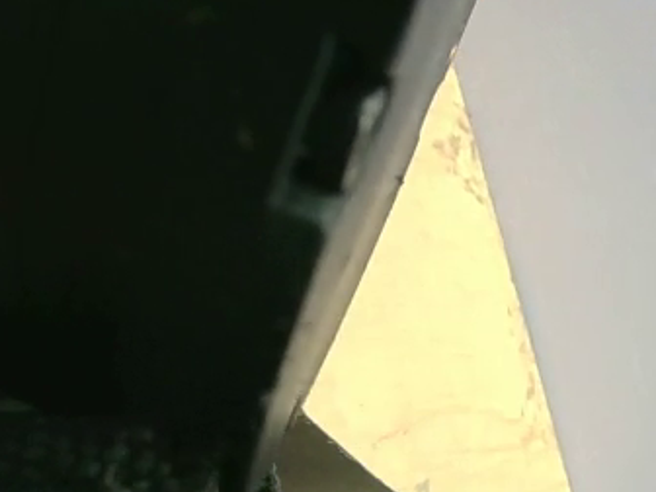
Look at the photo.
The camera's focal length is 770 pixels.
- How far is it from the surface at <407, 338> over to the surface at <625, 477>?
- Approx. 0.240 m
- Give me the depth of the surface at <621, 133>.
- Approx. 0.623 m
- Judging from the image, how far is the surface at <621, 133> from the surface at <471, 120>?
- Approx. 0.134 m
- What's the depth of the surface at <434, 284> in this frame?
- Approx. 0.642 m
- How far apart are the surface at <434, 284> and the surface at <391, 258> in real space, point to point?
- Approx. 0.052 m
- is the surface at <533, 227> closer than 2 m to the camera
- Yes
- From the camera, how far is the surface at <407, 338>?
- Approx. 0.609 m
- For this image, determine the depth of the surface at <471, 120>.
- Approx. 0.709 m
